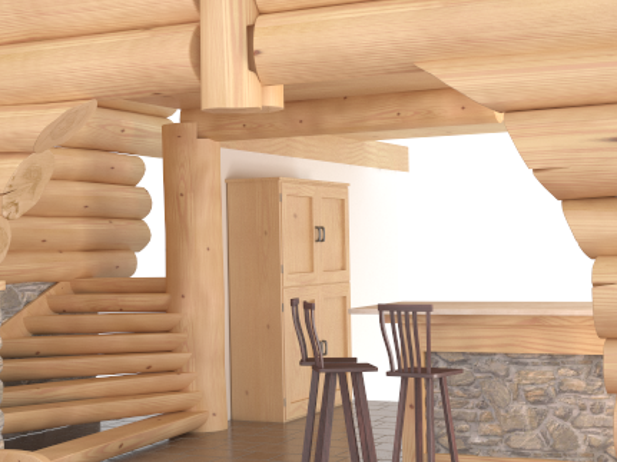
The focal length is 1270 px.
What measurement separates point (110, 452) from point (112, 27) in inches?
137

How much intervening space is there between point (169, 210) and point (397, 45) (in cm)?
483

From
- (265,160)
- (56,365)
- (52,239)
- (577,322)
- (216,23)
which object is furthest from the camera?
(265,160)

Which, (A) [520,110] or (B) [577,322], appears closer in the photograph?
(A) [520,110]

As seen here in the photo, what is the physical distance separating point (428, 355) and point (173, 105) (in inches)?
164

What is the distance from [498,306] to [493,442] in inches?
38.0

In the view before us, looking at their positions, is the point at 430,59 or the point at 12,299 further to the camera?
the point at 12,299

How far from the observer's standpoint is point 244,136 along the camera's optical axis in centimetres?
1178

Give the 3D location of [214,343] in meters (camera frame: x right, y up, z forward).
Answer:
(-0.89, -1.07, 11.94)

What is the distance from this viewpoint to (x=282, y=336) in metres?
12.4

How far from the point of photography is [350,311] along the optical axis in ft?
30.6

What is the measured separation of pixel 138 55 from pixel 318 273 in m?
5.38

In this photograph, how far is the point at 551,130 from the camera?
23.5 ft

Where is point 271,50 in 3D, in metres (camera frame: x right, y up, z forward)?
(-0.23, 1.11, 7.88)

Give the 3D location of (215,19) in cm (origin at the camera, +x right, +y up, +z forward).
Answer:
(-58, 132, 794)

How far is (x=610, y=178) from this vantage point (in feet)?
23.2

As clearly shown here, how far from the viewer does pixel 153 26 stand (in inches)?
331

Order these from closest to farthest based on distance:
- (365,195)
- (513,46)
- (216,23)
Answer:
(513,46) < (216,23) < (365,195)

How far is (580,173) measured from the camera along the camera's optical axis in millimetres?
7113

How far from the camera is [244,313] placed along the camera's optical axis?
12.6 meters

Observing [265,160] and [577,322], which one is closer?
[577,322]

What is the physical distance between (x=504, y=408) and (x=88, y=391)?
3775 mm

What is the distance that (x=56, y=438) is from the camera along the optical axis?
11467mm
